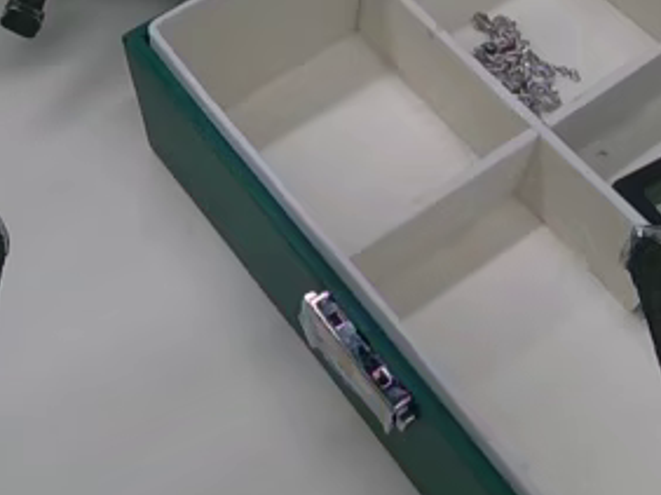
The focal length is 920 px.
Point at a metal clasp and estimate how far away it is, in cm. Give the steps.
Position in the image: (329, 329)
Edges: (303, 301), (409, 423)
Size in pixels = √((409 − 303)² + (423 − 301)²) = 162 px
Actual size ≈ 3.7 cm
Distance from the camera = focal length × actual size / size in pixels = 920 × 3.7 / 162 = 21.0 cm
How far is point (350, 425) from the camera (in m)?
0.255
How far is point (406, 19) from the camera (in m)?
0.290
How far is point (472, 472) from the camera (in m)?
0.194
